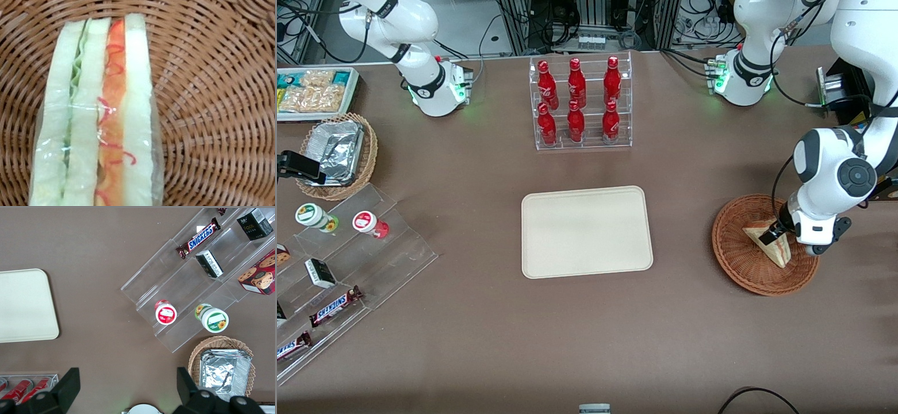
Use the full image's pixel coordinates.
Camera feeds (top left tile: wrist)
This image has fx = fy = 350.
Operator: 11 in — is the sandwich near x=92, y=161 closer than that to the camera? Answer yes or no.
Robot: yes
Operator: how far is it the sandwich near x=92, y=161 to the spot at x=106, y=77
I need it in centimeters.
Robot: about 4.5 cm
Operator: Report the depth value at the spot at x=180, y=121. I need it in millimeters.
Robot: about 224 mm
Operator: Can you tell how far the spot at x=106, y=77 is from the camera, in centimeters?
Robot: about 16.8 cm
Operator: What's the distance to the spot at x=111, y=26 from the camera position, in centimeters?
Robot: about 19.0 cm
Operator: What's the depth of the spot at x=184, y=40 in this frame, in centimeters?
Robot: about 21.4 cm
